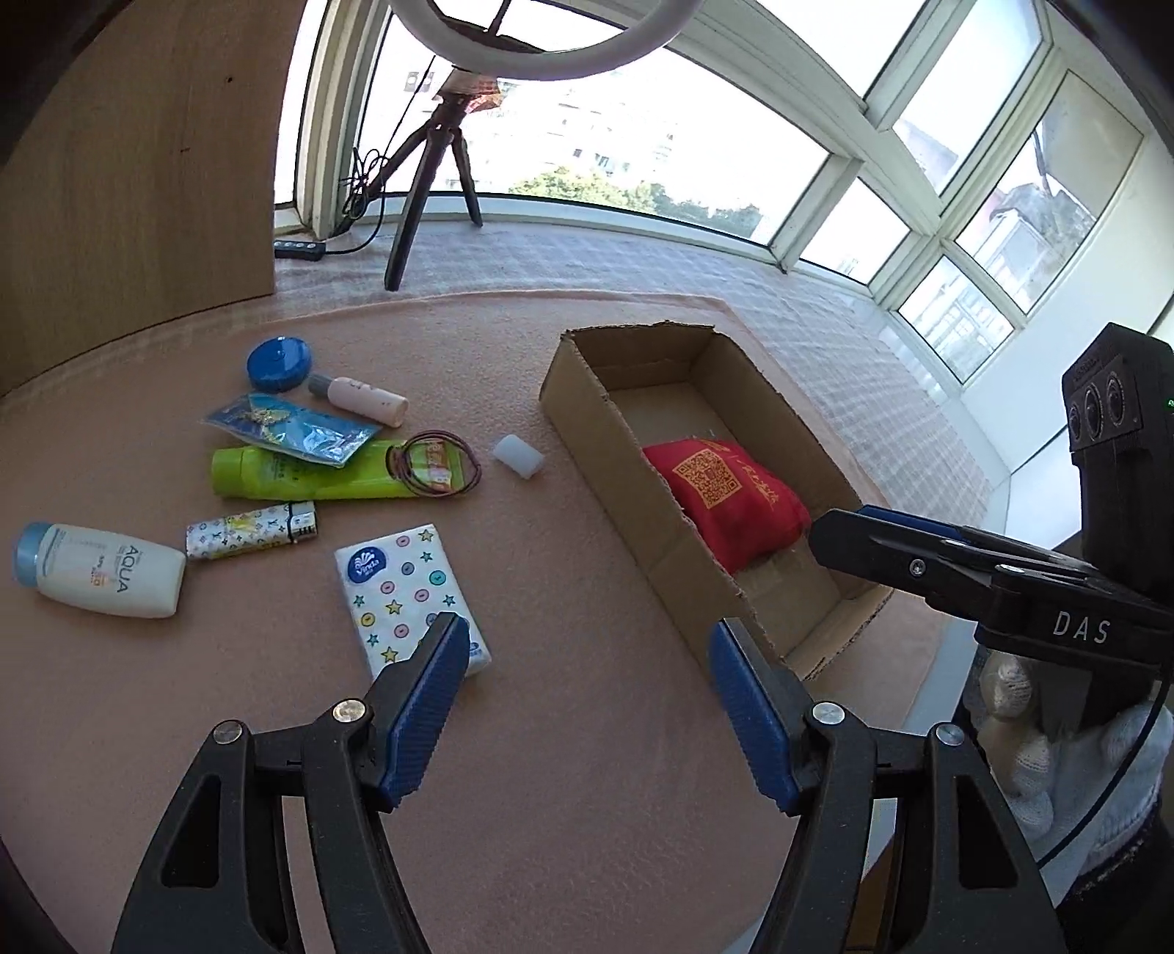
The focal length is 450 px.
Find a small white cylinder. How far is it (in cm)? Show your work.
Pixel: (517, 456)
Edges: (499, 441), (539, 471)
Size in the image = √((539 - 499)² + (471 - 441)²) = 50 px
Real size ≈ 3.3 cm
Distance from the camera = focal length · real size / size in the image = 450 · 3.3 / 50 = 29.7 cm
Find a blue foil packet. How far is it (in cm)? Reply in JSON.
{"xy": [293, 434], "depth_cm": 22.0}
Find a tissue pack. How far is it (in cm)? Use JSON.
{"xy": [412, 595], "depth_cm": 19.4}
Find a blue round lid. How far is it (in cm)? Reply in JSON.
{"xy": [279, 362], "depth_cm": 25.1}
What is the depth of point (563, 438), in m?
0.315
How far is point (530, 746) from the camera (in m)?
0.201
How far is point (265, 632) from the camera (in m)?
0.178
